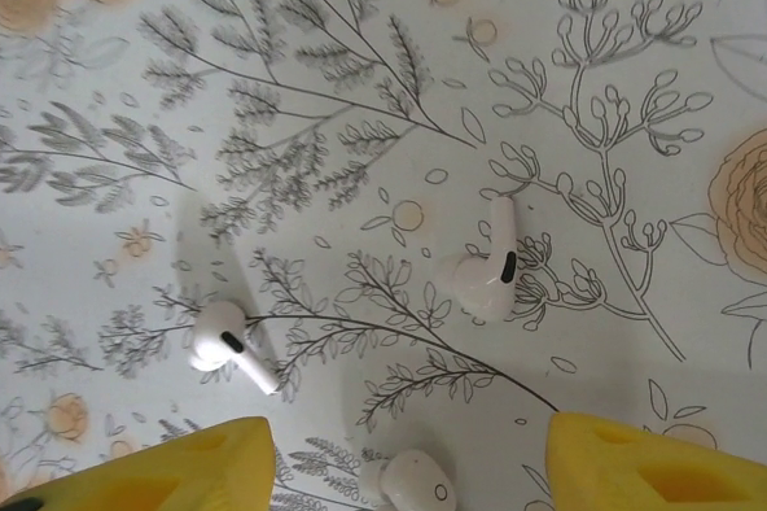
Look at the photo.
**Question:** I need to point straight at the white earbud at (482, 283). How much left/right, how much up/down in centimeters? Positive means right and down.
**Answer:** [1.9, -1.0]

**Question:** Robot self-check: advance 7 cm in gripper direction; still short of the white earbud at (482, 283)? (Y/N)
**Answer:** N

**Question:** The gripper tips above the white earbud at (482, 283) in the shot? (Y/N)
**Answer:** N

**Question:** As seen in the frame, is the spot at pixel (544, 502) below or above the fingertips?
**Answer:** below

